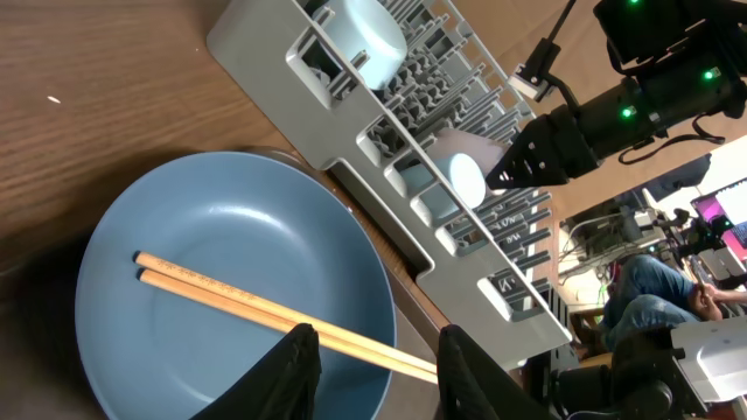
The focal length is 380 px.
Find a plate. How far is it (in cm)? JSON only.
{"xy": [211, 235], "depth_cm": 26.9}
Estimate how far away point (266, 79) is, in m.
0.350
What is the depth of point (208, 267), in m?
0.258
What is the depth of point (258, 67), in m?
0.346
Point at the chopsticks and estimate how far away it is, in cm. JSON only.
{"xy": [235, 296], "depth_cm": 23.7}
